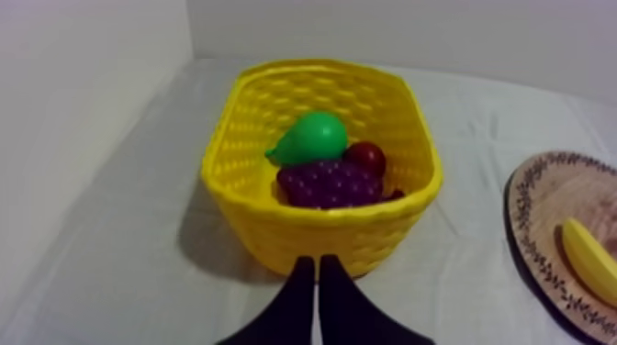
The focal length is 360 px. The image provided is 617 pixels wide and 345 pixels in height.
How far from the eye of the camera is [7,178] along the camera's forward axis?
0.894 ft

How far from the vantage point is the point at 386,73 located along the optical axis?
0.380 meters

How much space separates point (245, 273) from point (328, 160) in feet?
0.465

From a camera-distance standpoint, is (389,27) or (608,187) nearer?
(608,187)

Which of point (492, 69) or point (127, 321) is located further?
point (492, 69)

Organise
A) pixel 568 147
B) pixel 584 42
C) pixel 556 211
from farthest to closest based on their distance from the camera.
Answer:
pixel 584 42, pixel 568 147, pixel 556 211

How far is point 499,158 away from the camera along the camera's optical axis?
1.397 feet

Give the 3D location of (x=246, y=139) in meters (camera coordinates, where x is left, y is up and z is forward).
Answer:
(0.066, 0.040, 0.379)

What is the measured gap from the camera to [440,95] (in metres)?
0.545

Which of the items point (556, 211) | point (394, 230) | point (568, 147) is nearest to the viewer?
point (394, 230)

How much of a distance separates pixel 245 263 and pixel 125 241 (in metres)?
0.143

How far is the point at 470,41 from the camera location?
58.4cm

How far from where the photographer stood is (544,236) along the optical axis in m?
0.320

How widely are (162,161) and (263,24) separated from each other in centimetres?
35.3

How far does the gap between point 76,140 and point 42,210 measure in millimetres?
103

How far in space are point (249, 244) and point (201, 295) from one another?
7.5 cm

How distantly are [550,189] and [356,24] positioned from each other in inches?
17.31

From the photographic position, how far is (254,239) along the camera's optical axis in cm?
26.7

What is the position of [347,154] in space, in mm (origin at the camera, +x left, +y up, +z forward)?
(-43, 24, 389)

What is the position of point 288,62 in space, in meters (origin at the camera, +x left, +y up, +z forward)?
(0.022, 0.132, 0.399)

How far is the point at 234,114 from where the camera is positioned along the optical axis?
35.2cm

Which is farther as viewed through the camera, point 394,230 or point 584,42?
point 584,42

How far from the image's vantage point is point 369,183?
338 mm
